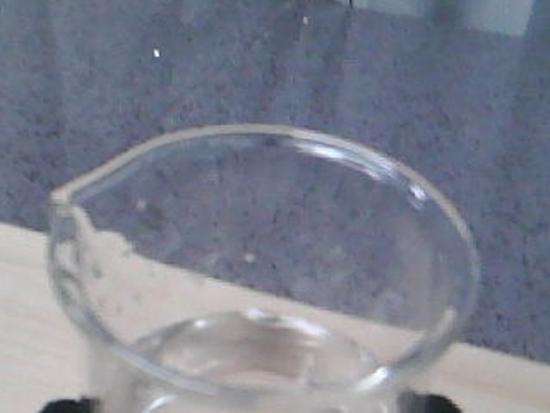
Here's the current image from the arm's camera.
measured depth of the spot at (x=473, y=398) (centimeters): 20.3
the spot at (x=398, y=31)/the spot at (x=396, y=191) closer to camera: spot at (x=396, y=191)
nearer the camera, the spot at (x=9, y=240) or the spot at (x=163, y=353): spot at (x=163, y=353)
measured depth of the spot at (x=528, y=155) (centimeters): 36.4
